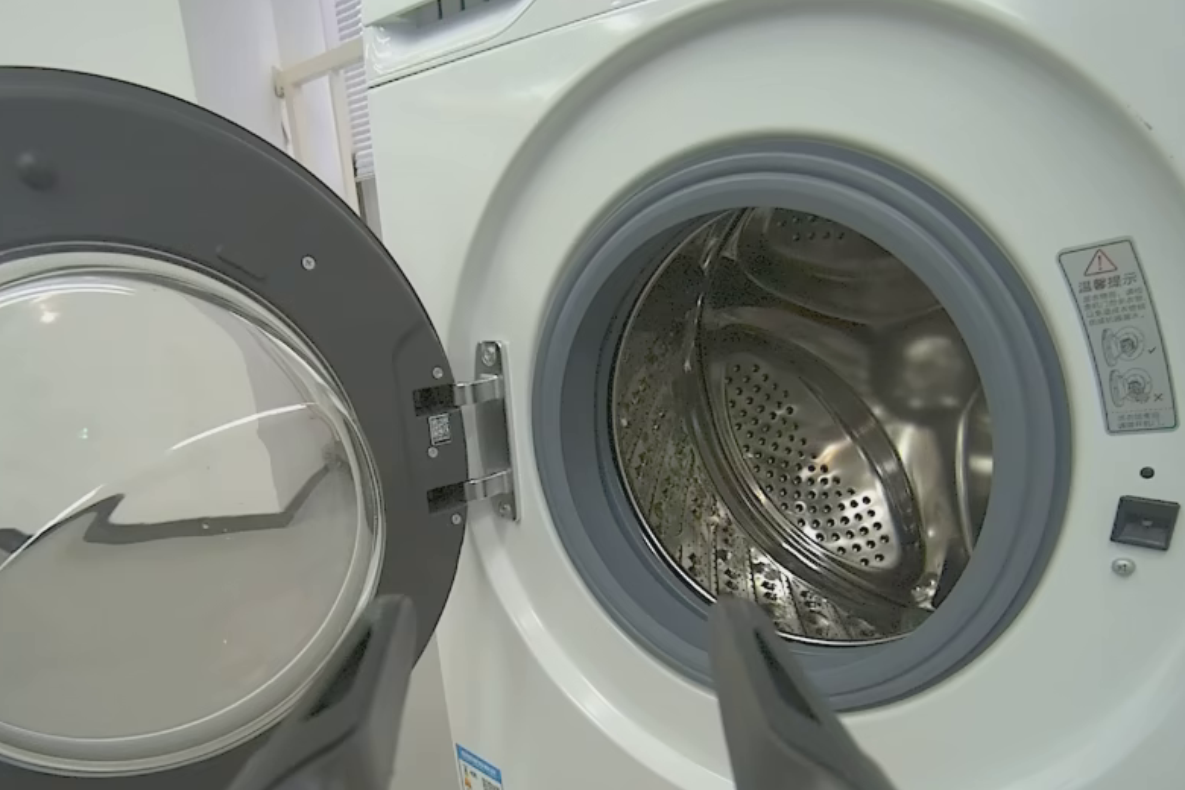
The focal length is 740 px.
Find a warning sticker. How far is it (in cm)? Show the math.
Position in the image: (1102, 268)
Opposite edges: (1095, 243), (1148, 430)
Size in pixels = √((1148 - 1095)² + (430 - 243)²) = 194 px
Real size ≈ 8.1 cm
Distance from the camera = focal length · real size / size in pixels = 740 · 8.1 / 194 = 30.9 cm
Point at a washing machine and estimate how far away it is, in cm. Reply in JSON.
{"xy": [953, 192], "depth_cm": 32.2}
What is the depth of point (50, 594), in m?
0.383
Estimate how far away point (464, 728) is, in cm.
69.8
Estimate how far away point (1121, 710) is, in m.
0.333
